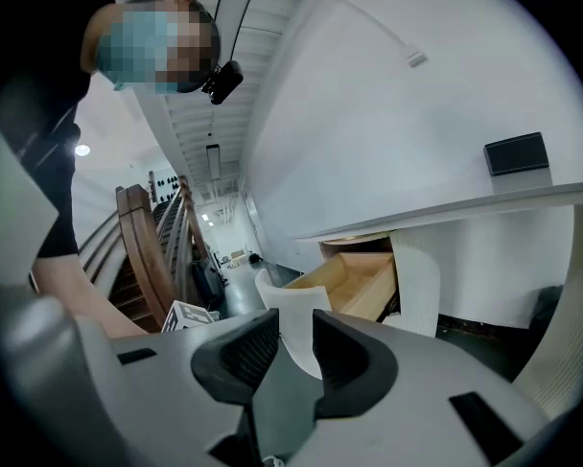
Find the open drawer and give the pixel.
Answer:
(355,279)

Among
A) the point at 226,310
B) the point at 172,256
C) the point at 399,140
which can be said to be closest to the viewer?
the point at 399,140

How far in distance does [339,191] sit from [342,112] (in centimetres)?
52.6

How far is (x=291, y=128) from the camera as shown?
121.1 centimetres

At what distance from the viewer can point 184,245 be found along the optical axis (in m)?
1.772

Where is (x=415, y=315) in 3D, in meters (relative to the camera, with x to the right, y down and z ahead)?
(0.343, 0.223, 0.289)

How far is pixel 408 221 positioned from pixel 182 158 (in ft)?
10.379

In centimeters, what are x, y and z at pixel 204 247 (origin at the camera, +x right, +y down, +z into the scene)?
(-175.1, 27.9, 266.8)

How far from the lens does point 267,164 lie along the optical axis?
1.980 metres

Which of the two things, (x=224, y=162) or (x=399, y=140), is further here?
(x=224, y=162)

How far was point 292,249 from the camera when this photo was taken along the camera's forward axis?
2153mm

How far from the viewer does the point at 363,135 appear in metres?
0.681

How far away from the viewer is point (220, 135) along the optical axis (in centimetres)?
219.0

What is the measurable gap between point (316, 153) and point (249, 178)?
2274 mm

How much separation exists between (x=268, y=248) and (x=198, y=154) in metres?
2.569

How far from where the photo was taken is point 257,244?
442.1cm

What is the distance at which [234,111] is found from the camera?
5.795ft

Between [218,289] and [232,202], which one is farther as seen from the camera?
[232,202]
